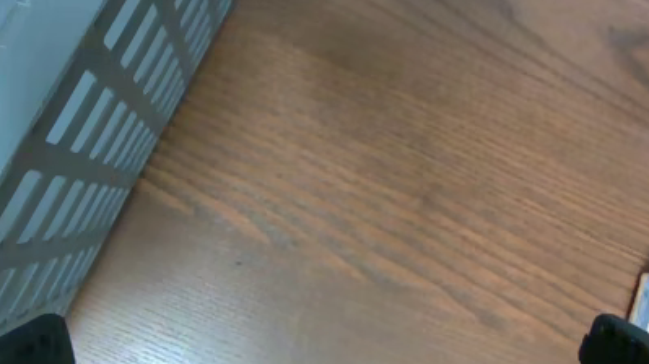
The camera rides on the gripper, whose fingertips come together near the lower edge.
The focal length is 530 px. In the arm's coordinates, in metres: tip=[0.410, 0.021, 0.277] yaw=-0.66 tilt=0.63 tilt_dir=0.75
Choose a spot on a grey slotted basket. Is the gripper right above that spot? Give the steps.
Grey slotted basket: at (13, 267)
Going straight down, the gripper lands at: (272, 273)
Error right in the picture ≈ -0.099 m
Error up in the picture ≈ 0.009 m
Picture right, in the arm's axes = (cos(yaw), sin(yaw)) = (cos(-0.66), sin(-0.66)) = (0.790, -0.613)
Picture up, in the arm's axes = (-sin(yaw), cos(yaw)) = (0.613, 0.790)
Move = error right × picture right + error up × picture up = -0.099 × (0.790, -0.613) + 0.009 × (0.613, 0.790) = (-0.073, 0.068) m
Goal = tip + move = (0.410, 0.021) + (-0.073, 0.068) = (0.337, 0.089) m
Distance to move = √((-0.073)² + 0.068²) = 0.100 m
Lined up (within 0.02 m)? 0.100 ≥ 0.02, so no
